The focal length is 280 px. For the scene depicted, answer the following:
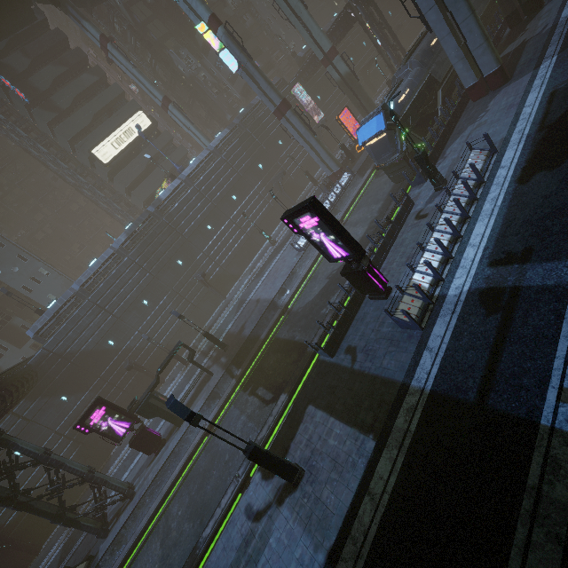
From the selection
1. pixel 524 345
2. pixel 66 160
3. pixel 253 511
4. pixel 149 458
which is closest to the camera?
pixel 524 345

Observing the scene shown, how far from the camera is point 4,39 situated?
37250 mm

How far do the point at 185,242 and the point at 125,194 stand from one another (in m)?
18.9

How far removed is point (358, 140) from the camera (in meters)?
20.8

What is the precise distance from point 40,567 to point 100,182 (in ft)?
159

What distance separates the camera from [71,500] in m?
28.8

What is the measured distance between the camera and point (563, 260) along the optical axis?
8.66 m

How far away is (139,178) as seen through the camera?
45.2 meters

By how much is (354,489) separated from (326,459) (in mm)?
1602

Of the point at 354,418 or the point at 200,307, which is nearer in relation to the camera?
the point at 354,418

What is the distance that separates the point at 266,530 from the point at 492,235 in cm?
1405

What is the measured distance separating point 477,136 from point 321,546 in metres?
21.3

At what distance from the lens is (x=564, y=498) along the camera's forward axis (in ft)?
18.7

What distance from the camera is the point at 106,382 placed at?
30719 millimetres

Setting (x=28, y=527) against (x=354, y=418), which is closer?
(x=354, y=418)

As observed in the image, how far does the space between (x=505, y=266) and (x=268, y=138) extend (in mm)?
39555

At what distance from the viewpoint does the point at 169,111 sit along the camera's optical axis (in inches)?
1549

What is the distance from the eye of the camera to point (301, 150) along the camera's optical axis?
4494 cm

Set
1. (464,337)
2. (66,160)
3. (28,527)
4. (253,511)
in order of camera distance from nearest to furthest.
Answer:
(464,337) < (253,511) < (28,527) < (66,160)

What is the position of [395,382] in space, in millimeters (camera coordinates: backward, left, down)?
(-10242, -4017, 3569)

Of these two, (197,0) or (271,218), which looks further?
(271,218)

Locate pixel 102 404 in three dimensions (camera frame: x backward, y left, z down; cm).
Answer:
(-2002, 1279, 848)

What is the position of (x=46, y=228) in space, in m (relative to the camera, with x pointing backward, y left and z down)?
(-58.81, 49.16, -11.49)
